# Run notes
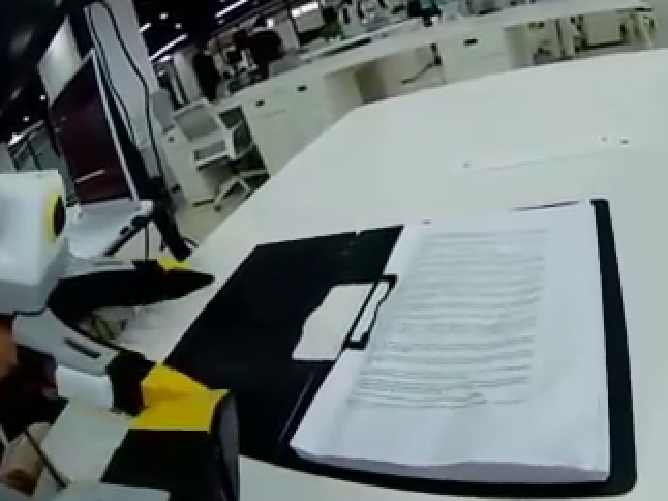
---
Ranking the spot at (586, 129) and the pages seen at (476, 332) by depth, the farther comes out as the spot at (586, 129).
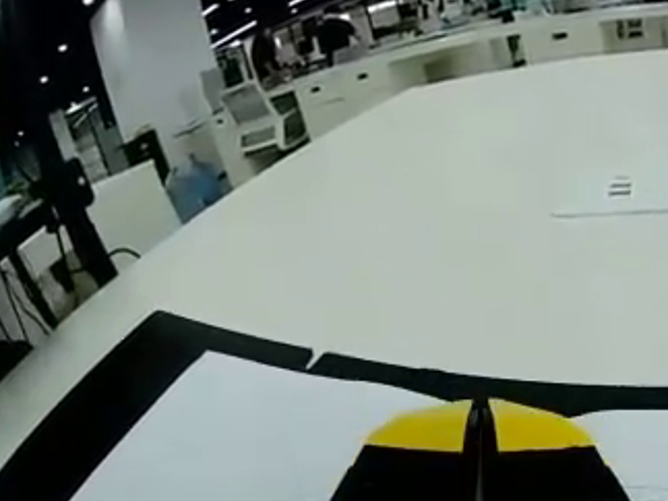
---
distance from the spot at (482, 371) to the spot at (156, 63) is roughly 479.2 centimetres
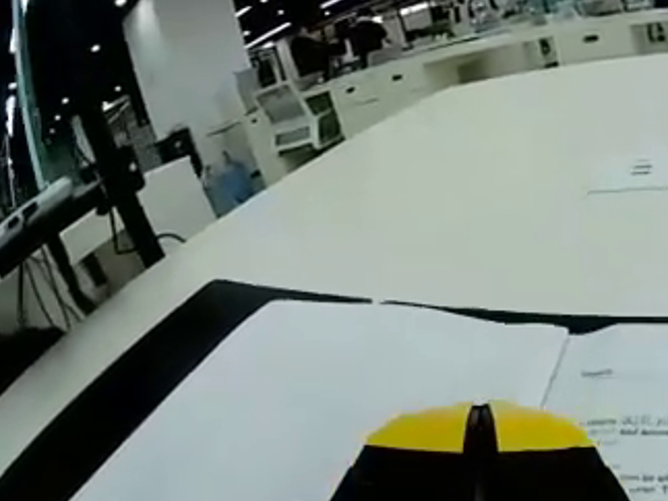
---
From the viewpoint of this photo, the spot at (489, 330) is 15.7 centimetres away.
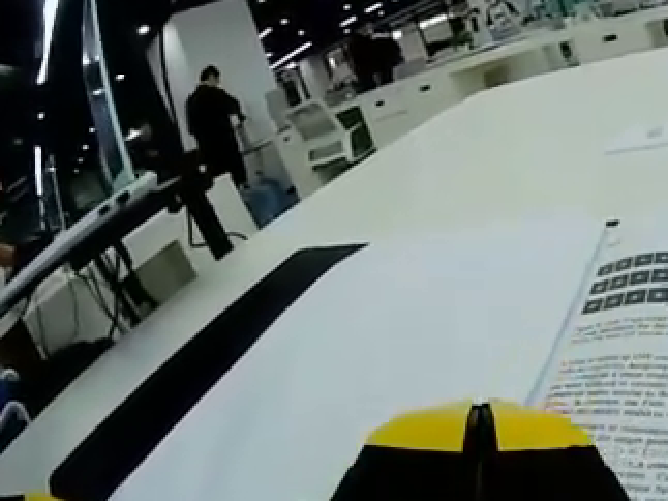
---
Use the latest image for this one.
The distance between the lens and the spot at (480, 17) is 501.5 centimetres.
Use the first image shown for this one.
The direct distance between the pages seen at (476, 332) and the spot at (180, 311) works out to 43.7 centimetres.
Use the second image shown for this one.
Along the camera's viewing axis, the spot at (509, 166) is 30.6 centimetres out.
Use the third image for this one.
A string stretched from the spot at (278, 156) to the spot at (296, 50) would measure 225.7 centimetres.
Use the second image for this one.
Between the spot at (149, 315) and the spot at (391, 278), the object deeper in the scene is the spot at (149, 315).
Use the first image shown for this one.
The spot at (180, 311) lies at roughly 60.1 centimetres from the camera.
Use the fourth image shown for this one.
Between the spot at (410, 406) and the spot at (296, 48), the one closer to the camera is the spot at (410, 406).
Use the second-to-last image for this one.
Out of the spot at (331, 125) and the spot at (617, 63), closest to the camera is the spot at (617, 63).
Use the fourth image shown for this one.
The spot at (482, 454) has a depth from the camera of 9.3 centimetres.
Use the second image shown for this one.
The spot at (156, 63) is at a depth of 404.9 centimetres.
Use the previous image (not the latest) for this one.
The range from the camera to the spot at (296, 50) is 490.2 centimetres.
